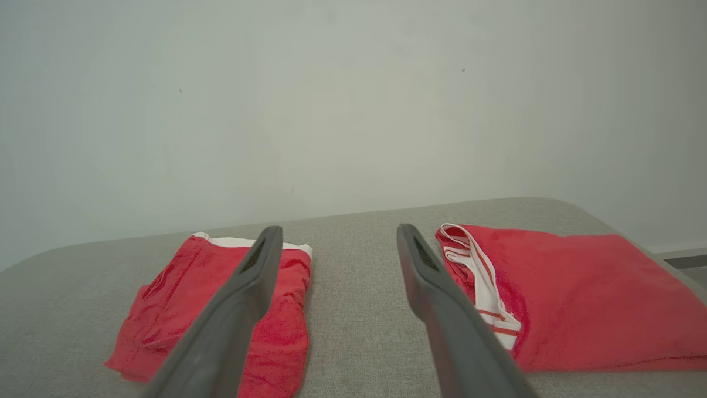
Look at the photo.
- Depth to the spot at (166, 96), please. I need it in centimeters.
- 60.9 cm
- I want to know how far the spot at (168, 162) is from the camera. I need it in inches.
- 25.9 in
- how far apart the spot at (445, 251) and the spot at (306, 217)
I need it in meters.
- 0.442 m
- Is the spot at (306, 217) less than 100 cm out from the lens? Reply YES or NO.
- YES
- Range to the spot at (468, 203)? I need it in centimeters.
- 49.2 cm
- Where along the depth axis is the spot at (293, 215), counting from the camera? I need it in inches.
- 27.3 in
